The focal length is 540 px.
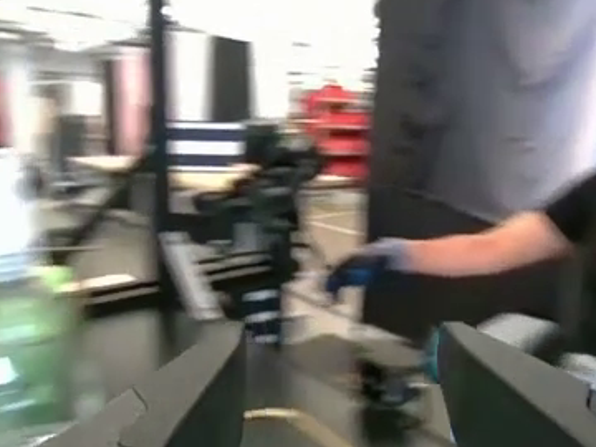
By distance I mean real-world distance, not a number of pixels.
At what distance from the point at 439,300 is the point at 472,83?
1.005m

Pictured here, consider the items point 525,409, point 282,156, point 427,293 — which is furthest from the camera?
point 427,293

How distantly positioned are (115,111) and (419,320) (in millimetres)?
3329

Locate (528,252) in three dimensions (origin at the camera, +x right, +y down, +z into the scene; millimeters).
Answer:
(445, 57, 1030)

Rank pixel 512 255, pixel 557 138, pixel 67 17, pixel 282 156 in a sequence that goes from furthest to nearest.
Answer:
pixel 67 17
pixel 557 138
pixel 512 255
pixel 282 156

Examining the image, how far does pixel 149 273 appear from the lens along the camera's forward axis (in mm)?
832

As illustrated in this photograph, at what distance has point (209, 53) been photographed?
3802mm

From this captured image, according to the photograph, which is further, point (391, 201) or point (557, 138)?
point (391, 201)

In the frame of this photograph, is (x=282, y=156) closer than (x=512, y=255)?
Yes

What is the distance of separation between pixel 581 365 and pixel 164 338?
0.677 metres

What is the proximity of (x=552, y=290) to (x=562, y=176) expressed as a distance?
46.7 centimetres

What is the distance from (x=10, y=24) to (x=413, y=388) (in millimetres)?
5184

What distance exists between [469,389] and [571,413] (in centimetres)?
2.4

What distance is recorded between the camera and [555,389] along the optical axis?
0.240 ft

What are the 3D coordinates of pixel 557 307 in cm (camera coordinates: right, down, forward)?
(104.2, 33.8, 214.0)

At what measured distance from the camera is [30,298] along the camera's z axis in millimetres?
266

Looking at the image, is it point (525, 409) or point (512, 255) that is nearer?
point (525, 409)

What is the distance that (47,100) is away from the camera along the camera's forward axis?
15.754ft

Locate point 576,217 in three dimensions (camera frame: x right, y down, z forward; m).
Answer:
(0.523, -0.010, 1.005)

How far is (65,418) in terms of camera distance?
26.7 cm

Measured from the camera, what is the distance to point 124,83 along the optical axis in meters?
4.623

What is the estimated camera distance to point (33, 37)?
468.6cm

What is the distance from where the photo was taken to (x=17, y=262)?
0.258 m
